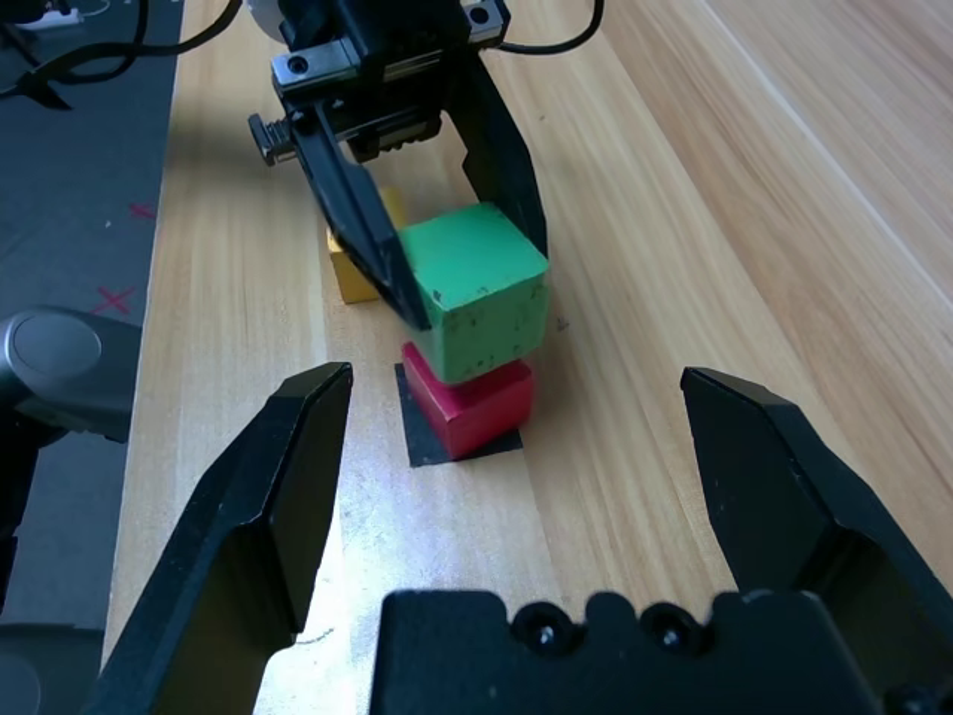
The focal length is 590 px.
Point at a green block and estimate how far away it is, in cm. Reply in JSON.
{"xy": [474, 292], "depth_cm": 18.6}
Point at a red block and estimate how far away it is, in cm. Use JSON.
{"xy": [468, 398], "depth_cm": 22.7}
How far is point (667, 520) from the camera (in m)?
0.23
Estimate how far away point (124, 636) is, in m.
0.06
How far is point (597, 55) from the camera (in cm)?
41.5
